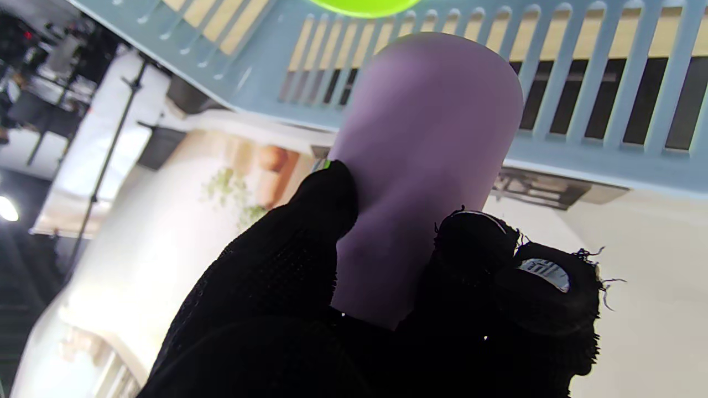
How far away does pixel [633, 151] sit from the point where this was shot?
18.2 cm
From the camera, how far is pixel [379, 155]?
11.5 cm
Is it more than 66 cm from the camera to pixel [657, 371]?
No
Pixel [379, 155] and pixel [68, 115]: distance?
366.6 cm
